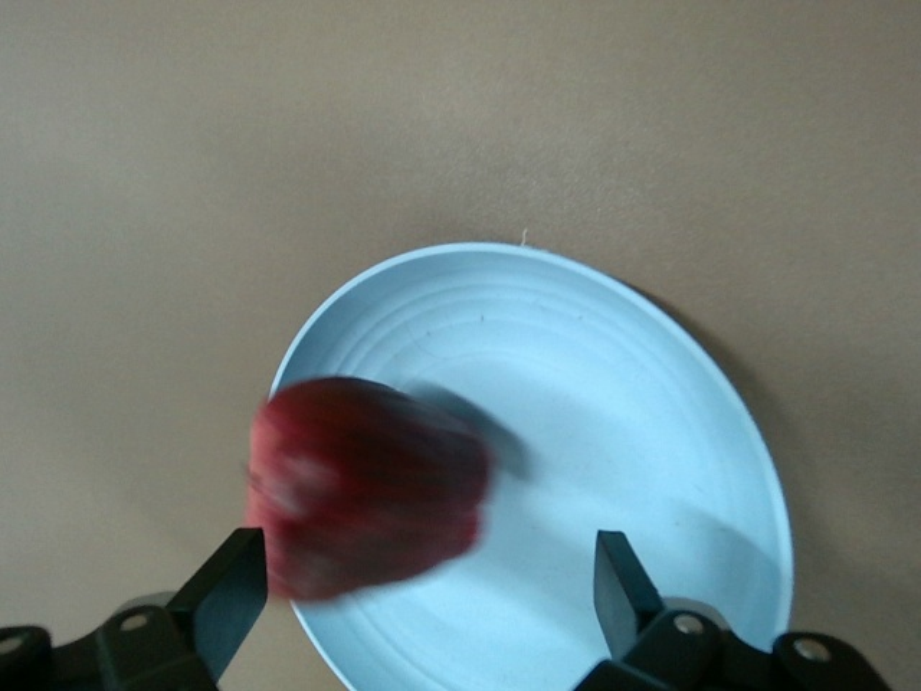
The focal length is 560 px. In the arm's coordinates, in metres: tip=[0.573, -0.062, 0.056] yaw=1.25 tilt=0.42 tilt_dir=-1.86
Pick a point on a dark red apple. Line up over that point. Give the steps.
Dark red apple: pixel (369, 481)
Spot straight below the gripper: (447, 546)
Offset right in the image ~ -0.013 m
Offset up in the image ~ 0.026 m
Image right, in the arm's axes = (cos(yaw), sin(yaw)) = (cos(1.25), sin(1.25)) = (0.315, 0.949)
Image up, in the arm's axes = (-sin(yaw), cos(yaw)) = (-0.949, 0.315)
Move = offset right * image right + offset up * image up = -0.013 * (0.315, 0.949) + 0.026 * (-0.949, 0.315) = (-0.029, -0.004) m
Target = tip + move = (0.573, -0.062) + (-0.029, -0.004) = (0.544, -0.066) m
Distance to move = sqrt((-0.029)**2 + (-0.004)**2) = 0.029 m
Lined up already (within 0.02 m)? 0.029 >= 0.02, so no
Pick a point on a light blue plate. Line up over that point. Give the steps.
Light blue plate: pixel (619, 431)
Spot straight below the gripper: (447, 546)
Offset right in the image ~ 0.047 m
Offset up in the image ~ 0.031 m
Image right, in the arm's axes = (cos(yaw), sin(yaw)) = (cos(1.25), sin(1.25)) = (0.315, 0.949)
Image up, in the arm's axes = (-sin(yaw), cos(yaw)) = (-0.949, 0.315)
Move = offset right * image right + offset up * image up = 0.047 * (0.315, 0.949) + 0.031 * (-0.949, 0.315) = (-0.015, 0.054) m
Target = tip + move = (0.573, -0.062) + (-0.015, 0.054) = (0.558, -0.008) m
Distance to move = sqrt((-0.015)**2 + 0.054**2) = 0.056 m
Lined up already (within 0.02 m)? 0.056 >= 0.02, so no
